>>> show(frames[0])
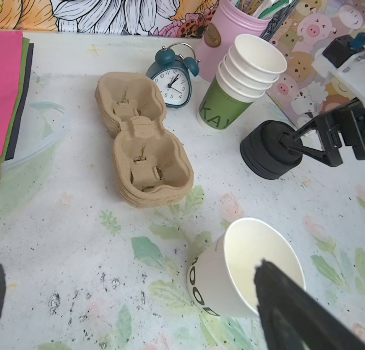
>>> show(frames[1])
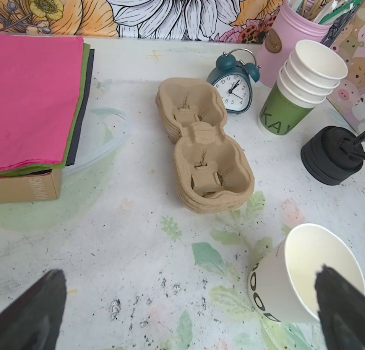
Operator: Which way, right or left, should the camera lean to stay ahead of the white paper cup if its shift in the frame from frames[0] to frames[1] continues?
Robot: Right
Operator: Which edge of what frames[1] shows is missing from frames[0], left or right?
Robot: Left
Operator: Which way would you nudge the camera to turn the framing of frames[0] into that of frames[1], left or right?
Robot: Left
